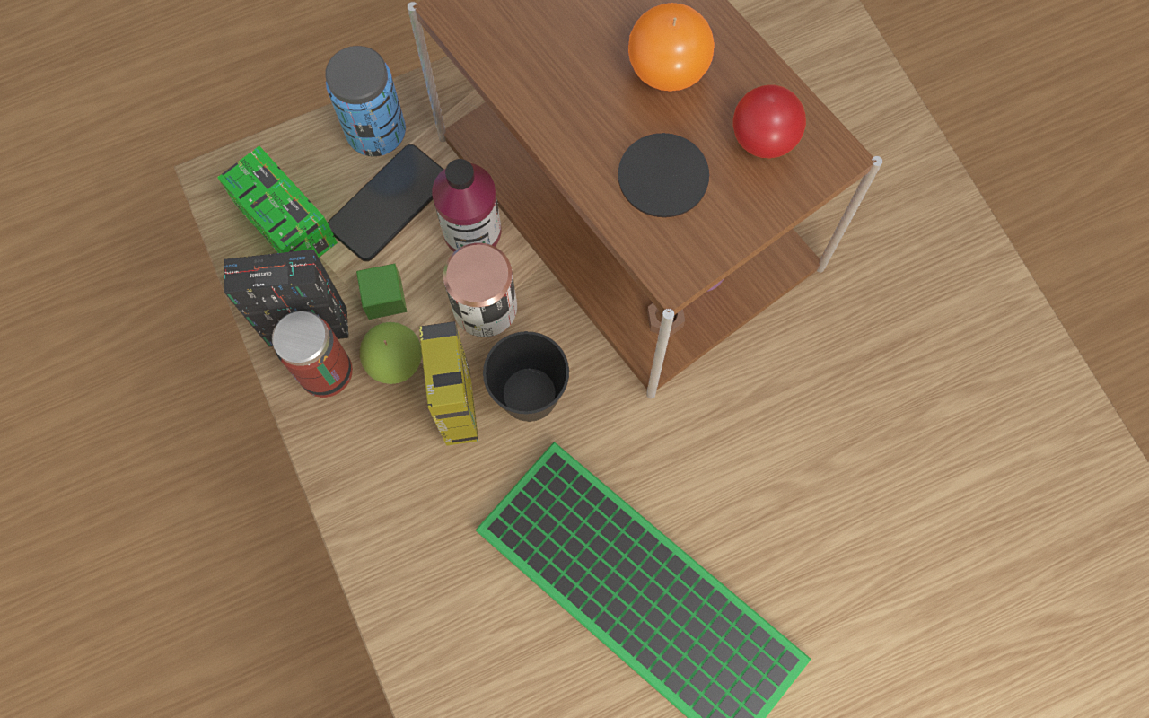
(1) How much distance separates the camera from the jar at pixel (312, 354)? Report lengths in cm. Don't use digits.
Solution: One hundred nineteen centimetres
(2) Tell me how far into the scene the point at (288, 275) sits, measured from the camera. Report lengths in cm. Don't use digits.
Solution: One hundred seventeen centimetres
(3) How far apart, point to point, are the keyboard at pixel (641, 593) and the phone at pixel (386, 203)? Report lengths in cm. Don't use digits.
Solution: Fifty-four centimetres
